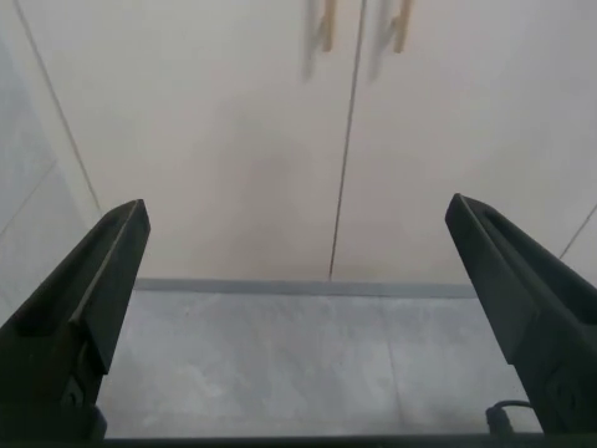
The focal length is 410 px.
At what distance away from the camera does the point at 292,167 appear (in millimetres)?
589

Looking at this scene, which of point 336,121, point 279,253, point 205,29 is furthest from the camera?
point 279,253

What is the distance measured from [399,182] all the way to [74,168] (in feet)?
1.598

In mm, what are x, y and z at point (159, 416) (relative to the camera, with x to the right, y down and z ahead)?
(-244, 338, 683)

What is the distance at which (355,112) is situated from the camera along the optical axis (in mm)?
536

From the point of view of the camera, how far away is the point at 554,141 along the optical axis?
1.925ft

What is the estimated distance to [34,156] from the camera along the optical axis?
50.9 centimetres

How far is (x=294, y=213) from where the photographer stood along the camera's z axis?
0.648 m

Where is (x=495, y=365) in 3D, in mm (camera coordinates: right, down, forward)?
(374, 269, 781)

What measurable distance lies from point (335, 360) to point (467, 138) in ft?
1.489

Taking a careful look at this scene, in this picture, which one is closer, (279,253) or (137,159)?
(137,159)

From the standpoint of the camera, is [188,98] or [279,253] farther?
[279,253]

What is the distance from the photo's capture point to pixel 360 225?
0.676 metres

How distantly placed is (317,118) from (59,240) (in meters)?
0.414

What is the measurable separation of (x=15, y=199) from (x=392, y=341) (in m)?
0.679

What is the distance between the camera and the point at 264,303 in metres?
0.836

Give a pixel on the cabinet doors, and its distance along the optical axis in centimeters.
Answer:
(209,137), 54.9 centimeters

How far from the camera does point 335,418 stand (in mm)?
699
